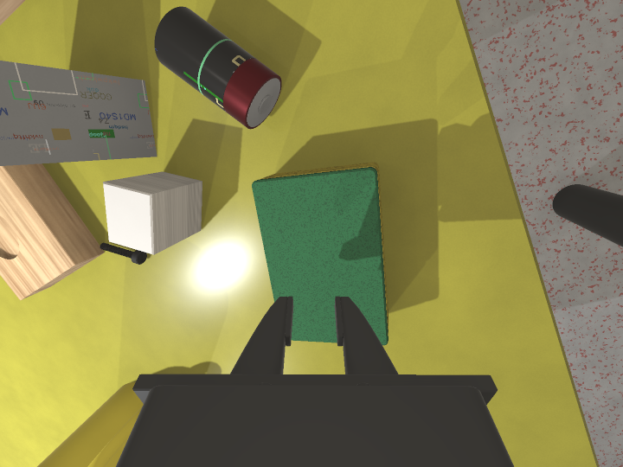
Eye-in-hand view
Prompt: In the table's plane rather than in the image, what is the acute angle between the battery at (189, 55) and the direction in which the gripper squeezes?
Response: Approximately 35°.

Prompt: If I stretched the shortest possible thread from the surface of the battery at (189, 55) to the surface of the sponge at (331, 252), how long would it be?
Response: Approximately 2.8 cm.

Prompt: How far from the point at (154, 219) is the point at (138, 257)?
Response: Approximately 8.5 cm.

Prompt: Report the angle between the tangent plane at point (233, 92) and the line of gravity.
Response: Approximately 83°.

